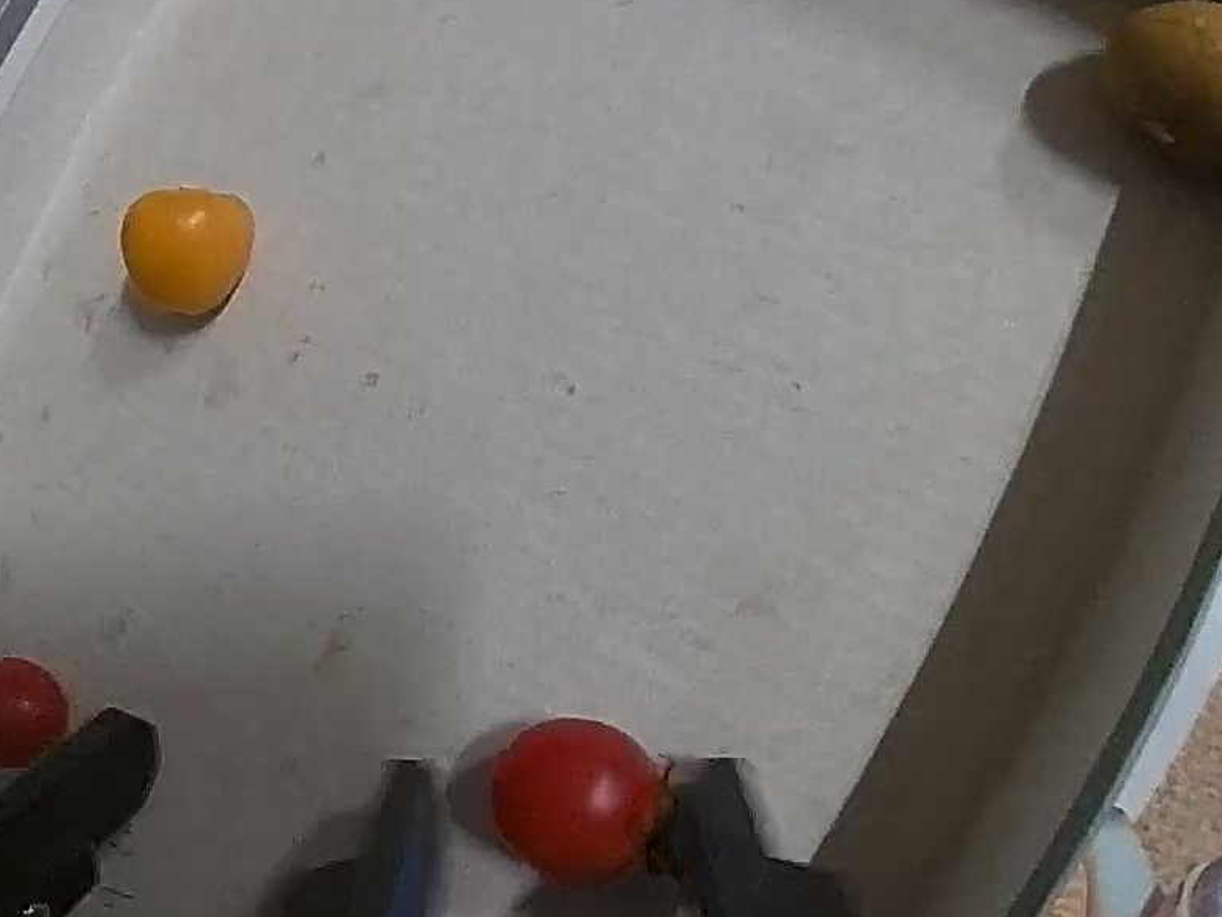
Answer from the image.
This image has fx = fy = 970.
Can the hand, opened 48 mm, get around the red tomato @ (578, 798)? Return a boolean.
true
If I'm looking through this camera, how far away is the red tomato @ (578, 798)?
around 112 mm
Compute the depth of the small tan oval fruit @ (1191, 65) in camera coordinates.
around 99 mm
